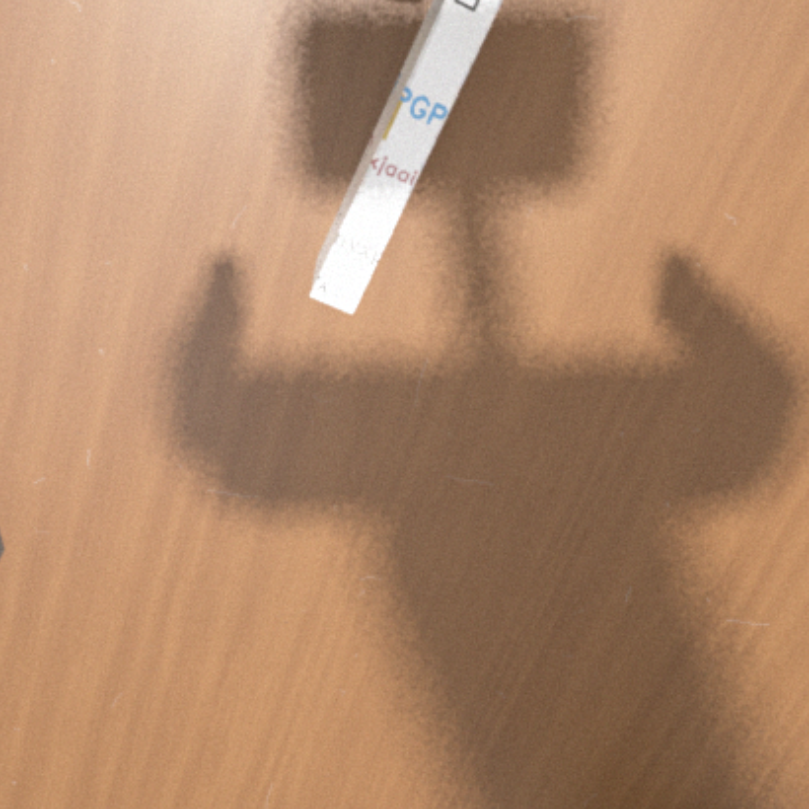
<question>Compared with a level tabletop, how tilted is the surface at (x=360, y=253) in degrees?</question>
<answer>Approx. 0 deg</answer>
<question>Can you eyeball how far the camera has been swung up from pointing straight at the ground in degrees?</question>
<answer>Approx. 27 deg</answer>
